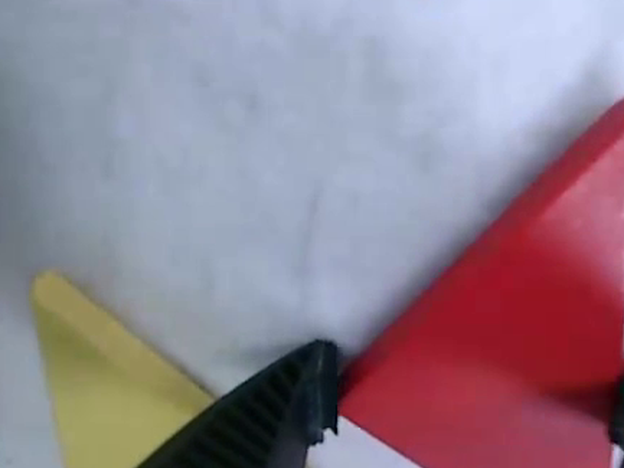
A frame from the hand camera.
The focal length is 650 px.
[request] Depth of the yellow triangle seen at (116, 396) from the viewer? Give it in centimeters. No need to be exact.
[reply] 12 cm.
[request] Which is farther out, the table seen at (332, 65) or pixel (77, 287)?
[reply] Pixel (77, 287).
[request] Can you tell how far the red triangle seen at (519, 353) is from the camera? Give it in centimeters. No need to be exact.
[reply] 10 cm.
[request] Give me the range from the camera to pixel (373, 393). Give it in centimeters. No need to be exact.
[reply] 11 cm.
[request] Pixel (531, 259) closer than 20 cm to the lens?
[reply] Yes.
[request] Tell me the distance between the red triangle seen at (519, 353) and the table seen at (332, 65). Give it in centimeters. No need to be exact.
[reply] 5 cm.
